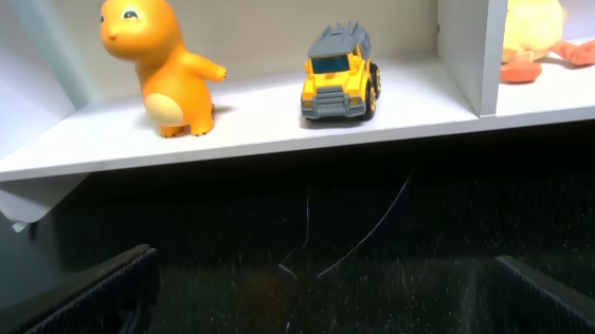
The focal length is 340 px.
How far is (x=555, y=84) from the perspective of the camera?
11.39 inches

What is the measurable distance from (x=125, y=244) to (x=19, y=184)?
183mm

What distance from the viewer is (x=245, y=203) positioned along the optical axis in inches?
15.50

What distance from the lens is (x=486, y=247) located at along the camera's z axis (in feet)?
0.898

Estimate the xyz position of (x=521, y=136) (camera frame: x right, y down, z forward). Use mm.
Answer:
(258, -35, 386)

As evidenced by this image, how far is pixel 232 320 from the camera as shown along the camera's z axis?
0.268 m

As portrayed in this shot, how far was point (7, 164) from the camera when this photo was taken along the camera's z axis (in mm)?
399

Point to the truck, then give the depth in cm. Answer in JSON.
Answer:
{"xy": [338, 72], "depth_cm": 28.7}

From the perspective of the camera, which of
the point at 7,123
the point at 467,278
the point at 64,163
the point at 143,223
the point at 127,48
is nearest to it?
the point at 467,278

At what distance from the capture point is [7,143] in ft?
1.400

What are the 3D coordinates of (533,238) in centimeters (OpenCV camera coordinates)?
(19.0, 5.8, 27.1)

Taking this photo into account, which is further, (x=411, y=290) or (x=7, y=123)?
(x=7, y=123)

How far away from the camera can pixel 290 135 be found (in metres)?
0.311

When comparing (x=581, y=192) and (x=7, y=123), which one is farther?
(x=7, y=123)

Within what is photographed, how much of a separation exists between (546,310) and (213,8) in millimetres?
467

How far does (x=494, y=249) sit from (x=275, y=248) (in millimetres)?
186

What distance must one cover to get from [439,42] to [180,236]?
14.25 inches

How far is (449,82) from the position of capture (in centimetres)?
33.6
